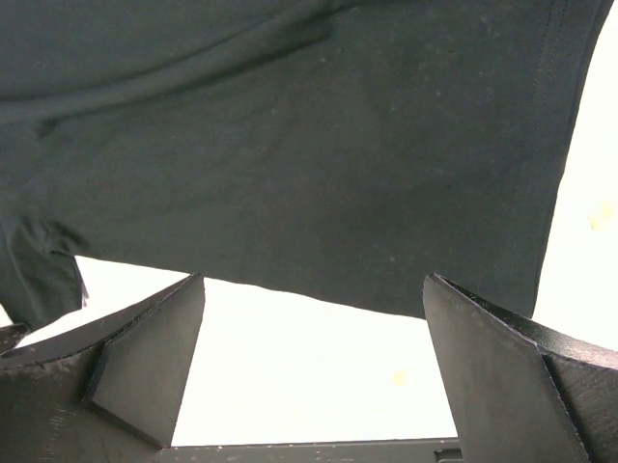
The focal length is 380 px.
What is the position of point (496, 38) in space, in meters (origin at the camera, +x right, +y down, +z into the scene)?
(0.096, -0.106, 0.200)

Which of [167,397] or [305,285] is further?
[305,285]

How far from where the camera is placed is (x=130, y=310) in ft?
0.34

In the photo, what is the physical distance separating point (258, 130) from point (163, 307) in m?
0.18

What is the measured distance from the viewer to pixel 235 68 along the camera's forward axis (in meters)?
0.25

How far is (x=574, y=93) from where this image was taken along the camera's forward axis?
0.649 ft

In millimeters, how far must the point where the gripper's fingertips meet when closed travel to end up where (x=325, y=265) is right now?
136

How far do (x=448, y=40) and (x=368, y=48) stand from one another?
4.5 cm

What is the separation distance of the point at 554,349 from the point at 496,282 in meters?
0.19

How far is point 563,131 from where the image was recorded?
0.21 meters

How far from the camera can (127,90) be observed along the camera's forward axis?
0.28 m

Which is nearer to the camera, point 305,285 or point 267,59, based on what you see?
point 267,59

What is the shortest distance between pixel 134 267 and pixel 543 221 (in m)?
0.33

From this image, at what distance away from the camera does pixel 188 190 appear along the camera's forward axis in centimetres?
30.0

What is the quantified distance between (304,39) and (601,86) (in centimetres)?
16.4

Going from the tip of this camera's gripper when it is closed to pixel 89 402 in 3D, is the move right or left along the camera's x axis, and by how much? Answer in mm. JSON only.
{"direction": "left", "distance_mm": 43}

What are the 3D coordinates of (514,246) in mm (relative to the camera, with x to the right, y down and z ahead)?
(123, 6, 236)

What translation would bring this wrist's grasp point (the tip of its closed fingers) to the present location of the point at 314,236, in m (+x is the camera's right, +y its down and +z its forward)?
(0.000, -0.018, 0.130)

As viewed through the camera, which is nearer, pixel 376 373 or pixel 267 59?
pixel 267 59

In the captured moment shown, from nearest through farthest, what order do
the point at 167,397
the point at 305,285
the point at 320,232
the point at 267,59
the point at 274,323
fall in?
the point at 167,397, the point at 267,59, the point at 320,232, the point at 305,285, the point at 274,323

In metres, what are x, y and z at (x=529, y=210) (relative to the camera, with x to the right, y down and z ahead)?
(0.127, -0.016, 0.226)

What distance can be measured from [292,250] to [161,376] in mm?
186

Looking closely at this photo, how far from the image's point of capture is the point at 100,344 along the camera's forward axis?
0.261ft

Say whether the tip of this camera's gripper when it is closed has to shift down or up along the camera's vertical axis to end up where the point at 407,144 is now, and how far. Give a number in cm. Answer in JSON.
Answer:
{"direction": "up", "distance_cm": 7.6}

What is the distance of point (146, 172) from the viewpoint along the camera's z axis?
0.31 m

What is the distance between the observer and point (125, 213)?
1.085 ft

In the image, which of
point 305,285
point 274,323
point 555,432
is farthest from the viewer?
point 274,323
